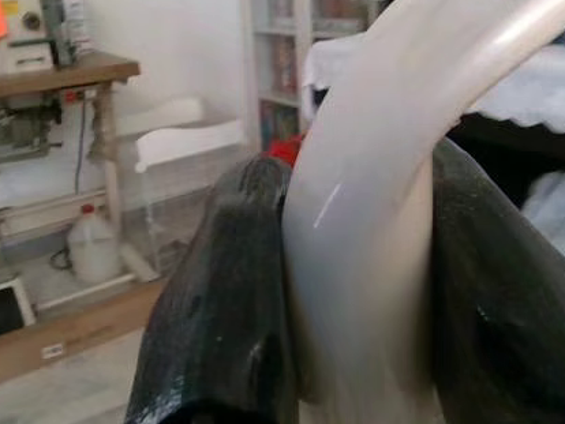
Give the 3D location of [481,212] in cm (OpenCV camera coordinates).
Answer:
(2.3, 0.0, 6.5)

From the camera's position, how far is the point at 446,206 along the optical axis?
0.219 ft

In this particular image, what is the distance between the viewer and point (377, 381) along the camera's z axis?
0.072 metres

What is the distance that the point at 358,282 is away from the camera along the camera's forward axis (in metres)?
0.065

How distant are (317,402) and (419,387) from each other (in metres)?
0.014

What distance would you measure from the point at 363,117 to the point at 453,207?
0.016 metres

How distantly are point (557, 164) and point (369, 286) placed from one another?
0.976 meters

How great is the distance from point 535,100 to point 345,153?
92.7 centimetres

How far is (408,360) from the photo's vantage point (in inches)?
2.82

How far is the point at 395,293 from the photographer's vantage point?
6.6 centimetres

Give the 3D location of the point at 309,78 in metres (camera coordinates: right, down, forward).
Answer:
(0.061, -0.308, 1.254)

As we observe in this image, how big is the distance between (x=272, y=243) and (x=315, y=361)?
1.7 cm

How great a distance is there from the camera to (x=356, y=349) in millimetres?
69

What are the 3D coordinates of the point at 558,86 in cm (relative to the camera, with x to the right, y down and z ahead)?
(43.0, -19.5, 84.9)

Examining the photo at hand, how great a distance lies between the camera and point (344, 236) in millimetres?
63

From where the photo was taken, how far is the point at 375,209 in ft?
0.200

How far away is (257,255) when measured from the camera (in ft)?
0.208
